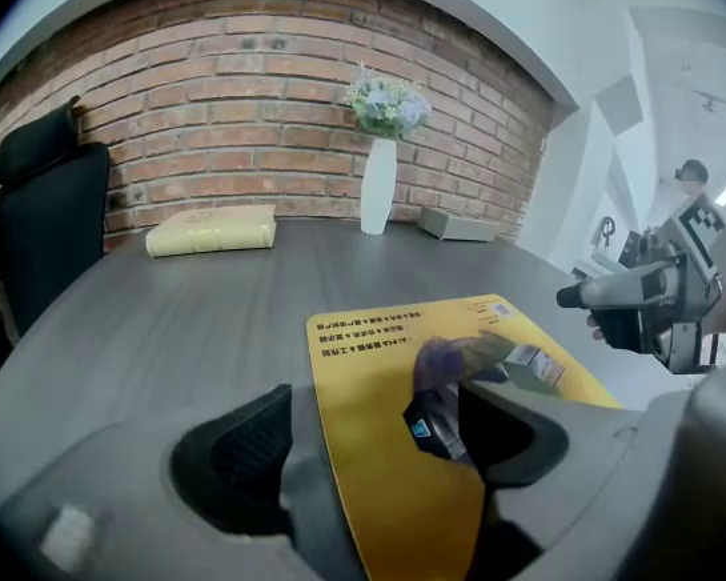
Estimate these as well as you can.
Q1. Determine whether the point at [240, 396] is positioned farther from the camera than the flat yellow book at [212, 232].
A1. No

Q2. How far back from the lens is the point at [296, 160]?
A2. 44.3 cm

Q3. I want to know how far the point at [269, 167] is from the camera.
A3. 43.3 cm

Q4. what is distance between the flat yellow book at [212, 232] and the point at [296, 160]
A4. 28.8 cm

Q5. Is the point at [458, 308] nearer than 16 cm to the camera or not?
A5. No

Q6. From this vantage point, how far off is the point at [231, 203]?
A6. 44.7 cm

